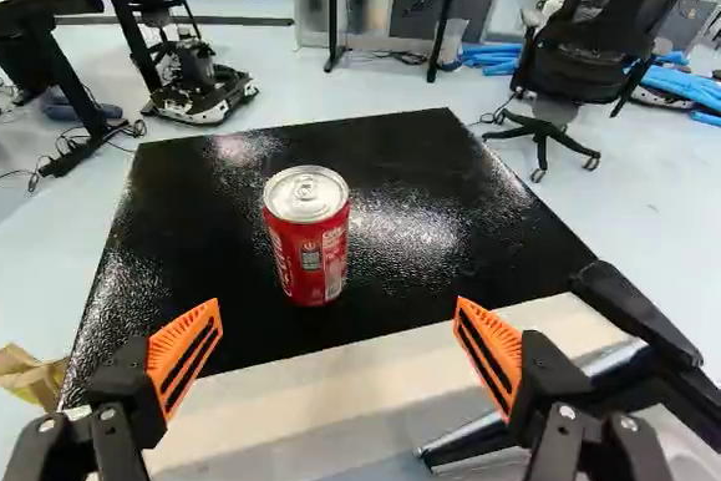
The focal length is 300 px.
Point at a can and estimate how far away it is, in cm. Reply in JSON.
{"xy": [306, 197], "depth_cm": 18.6}
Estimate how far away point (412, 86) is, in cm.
238.7
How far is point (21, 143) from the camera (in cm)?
185.7
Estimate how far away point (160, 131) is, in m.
1.924
